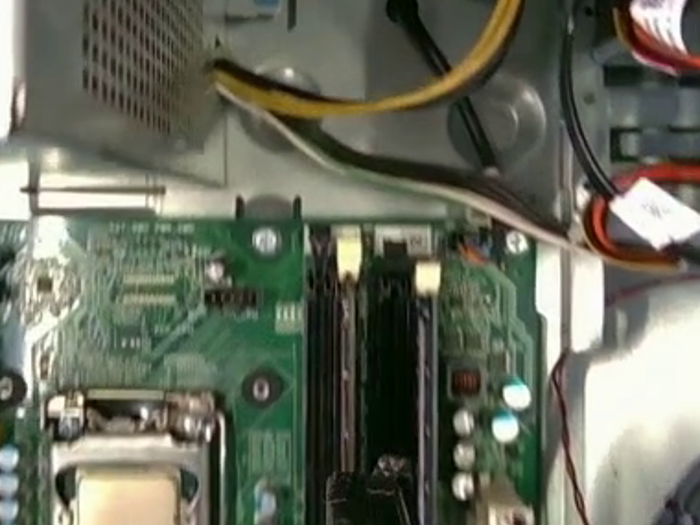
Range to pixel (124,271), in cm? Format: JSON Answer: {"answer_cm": 21.3}
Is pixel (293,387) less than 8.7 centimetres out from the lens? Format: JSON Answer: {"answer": false}
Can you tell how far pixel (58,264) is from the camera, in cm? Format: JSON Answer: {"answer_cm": 21.2}
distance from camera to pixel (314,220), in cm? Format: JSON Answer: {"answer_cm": 21.6}
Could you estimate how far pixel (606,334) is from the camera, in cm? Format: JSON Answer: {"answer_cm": 23.2}
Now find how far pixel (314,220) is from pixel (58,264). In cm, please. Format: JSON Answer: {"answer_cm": 7.7}
